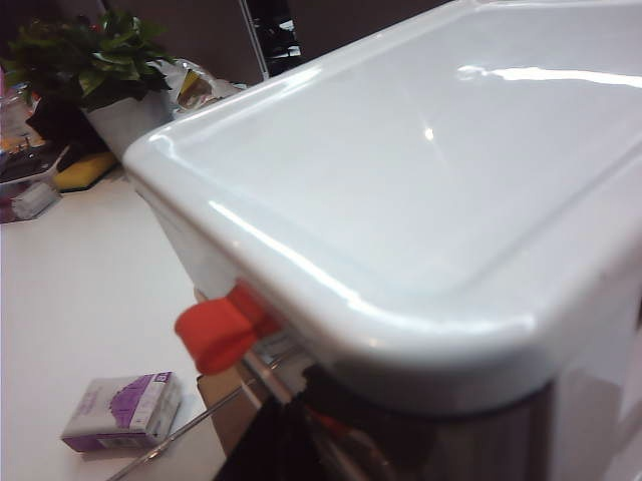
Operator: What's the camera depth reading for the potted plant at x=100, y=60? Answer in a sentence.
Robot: It's roughly 71.4cm from the lens.
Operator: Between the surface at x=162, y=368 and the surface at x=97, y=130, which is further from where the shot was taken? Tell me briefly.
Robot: Looks like the surface at x=97, y=130.
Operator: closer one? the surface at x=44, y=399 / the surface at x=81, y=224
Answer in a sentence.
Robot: It looks like the surface at x=44, y=399 is nearer.
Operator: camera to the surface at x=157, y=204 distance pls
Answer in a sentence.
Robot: That's 11.1cm.
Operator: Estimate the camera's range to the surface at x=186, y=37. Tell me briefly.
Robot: About 130.3cm from the camera.
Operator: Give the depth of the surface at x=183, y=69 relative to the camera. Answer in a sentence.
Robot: That's 113.2cm.
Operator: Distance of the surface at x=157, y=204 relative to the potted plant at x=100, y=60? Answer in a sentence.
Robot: They're about 73.0cm apart.
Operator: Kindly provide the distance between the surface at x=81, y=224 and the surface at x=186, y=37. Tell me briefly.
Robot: Straight line: 79.7cm.
